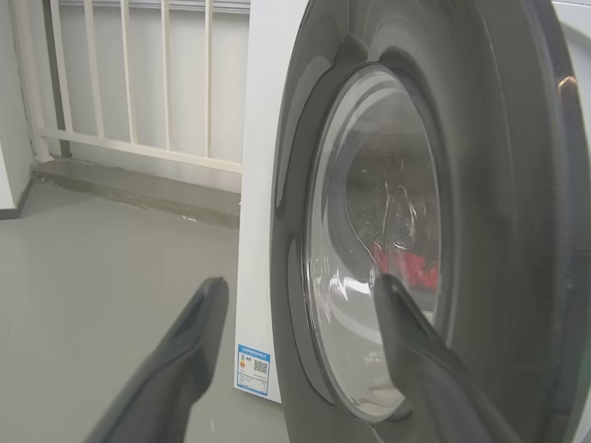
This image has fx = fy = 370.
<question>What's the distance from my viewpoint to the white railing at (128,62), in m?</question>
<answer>1.62m</answer>
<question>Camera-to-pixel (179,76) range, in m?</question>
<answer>1.59m</answer>
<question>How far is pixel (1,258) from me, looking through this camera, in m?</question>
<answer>1.19m</answer>
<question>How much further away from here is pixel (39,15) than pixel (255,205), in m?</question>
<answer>1.12m</answer>
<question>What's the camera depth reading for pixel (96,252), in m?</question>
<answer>1.27m</answer>
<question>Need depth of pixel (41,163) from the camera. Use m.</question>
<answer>1.93m</answer>
